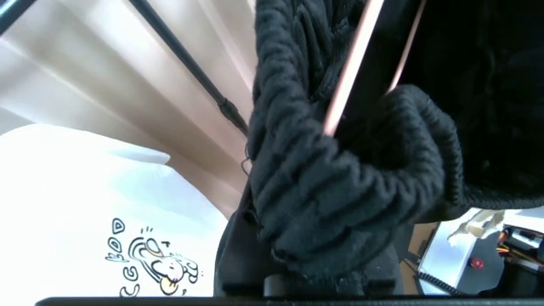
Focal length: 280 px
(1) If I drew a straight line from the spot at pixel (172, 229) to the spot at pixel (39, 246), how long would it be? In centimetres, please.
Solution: Just about 34.1 cm.
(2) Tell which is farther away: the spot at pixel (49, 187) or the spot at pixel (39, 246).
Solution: That would be the spot at pixel (49, 187).
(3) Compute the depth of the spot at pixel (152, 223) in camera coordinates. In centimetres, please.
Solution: Its depth is about 65.0 cm.
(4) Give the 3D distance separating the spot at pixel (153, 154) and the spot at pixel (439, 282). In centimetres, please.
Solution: Best guess: 91.0 cm.
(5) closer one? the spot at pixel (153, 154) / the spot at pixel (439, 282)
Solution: The spot at pixel (153, 154), by the look of it.
